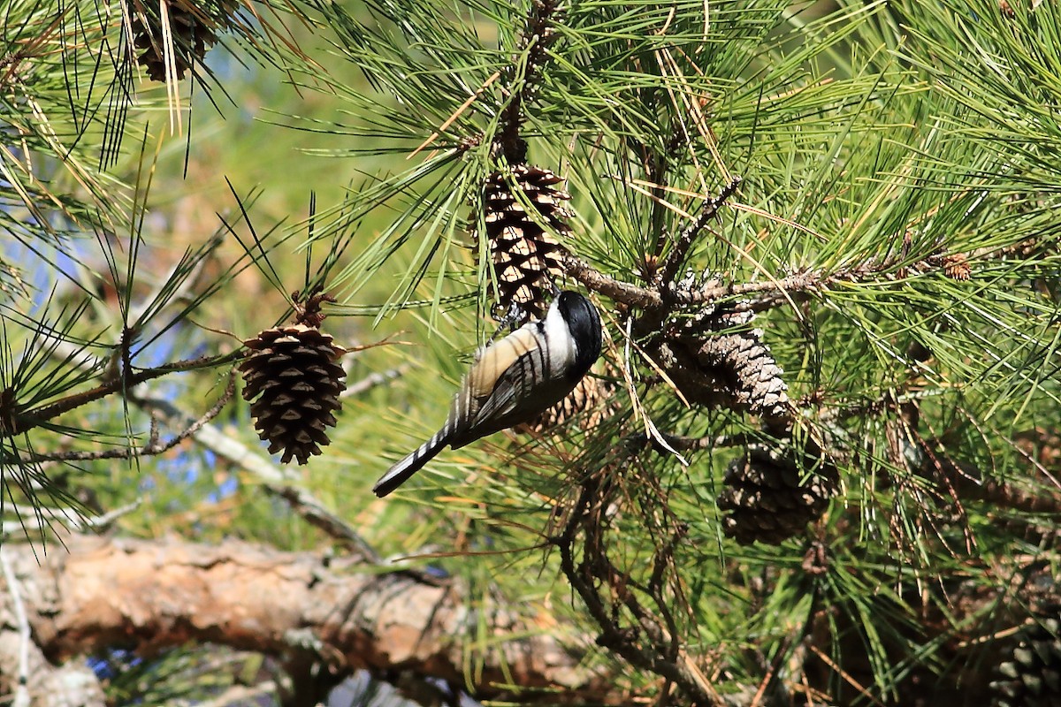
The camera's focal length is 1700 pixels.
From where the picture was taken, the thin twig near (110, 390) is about 0.75 meters away.
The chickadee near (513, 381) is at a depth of 0.77 meters.
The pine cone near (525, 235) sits 0.72 meters from the camera.
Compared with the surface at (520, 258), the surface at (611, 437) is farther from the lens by 0.13 meters.
